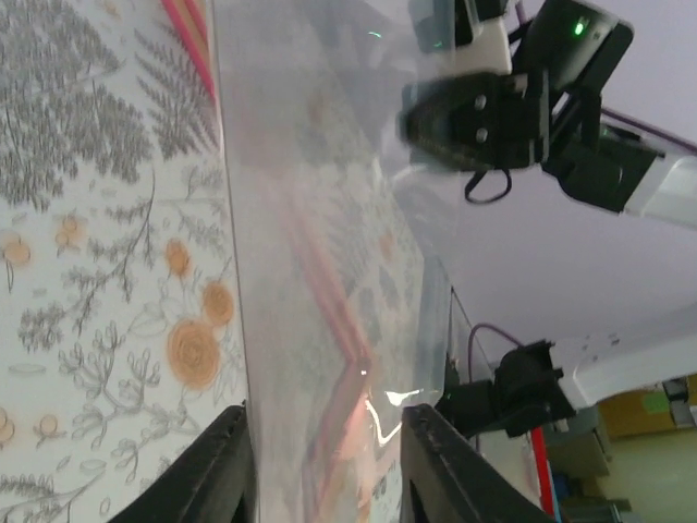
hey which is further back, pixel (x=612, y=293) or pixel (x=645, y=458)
pixel (x=645, y=458)
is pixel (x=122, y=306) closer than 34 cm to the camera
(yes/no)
Yes
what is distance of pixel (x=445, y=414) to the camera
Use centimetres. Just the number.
58.2
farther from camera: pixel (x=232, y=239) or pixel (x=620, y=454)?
pixel (x=620, y=454)
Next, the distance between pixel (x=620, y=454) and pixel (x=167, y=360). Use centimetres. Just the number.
667.1
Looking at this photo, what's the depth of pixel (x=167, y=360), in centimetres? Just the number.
23.9
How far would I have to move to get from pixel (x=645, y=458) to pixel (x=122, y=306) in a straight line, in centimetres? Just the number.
664.0
